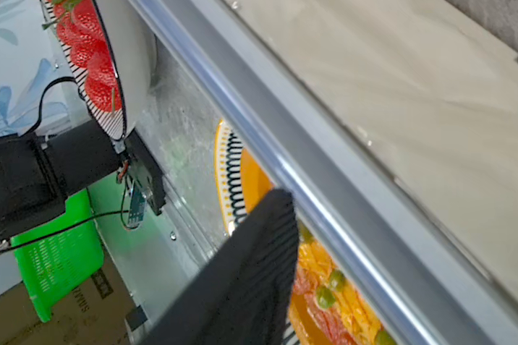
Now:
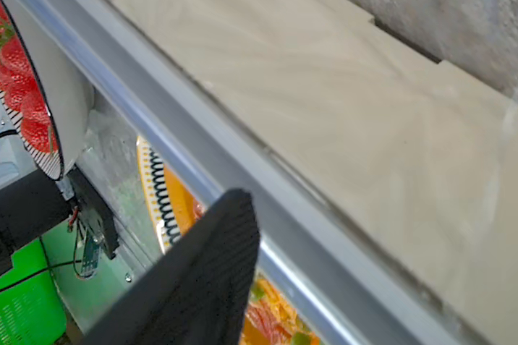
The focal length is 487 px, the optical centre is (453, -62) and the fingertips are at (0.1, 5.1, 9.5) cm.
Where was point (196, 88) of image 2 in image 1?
[343, 130]
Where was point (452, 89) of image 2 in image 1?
out of view
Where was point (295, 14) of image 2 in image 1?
[451, 55]
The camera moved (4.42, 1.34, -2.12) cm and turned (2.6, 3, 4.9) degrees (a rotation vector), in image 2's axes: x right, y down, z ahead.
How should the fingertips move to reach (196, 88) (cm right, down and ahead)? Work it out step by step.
In image 1: (343, 130)
Lens distortion: small
Without the rotation = (343, 130) rotated by (-2.6, -3, -4.9) degrees = (332, 169)
Parallax in x = 332 - 196 = 136 px
Pixels from centre = 332 - 453 = -121 px
Depth = (focal length * move right - pixels from centre * move ahead) / parallax = (487 * 4.42 - (-121) * (-2.12)) / 136 = (2152.54 - 256.52) / 136 = 1896.02 / 136 = 13.9 cm
Right of the camera ≈ -7.3 cm
Down from the camera ≈ 4.0 cm
Offset = (right, down, depth) - fingertips = (-7.3, 4.0, 13.9) - (0.1, 5.1, 9.5) = (-7.4, -1.1, 4.4) cm
Between the fingers? no
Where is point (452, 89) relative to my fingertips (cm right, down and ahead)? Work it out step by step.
In image 1: out of view, so can't triangulate
Estimated depth ≈ 15.0 cm
Right of the camera ≈ 0.0 cm
Down from the camera ≈ 4.3 cm
Offset = (right, down, depth) - fingertips = (0.0, 4.3, 15.0) - (0.1, 5.1, 9.5) = (-0.1, -0.8, 5.5) cm
Between the fingers? no
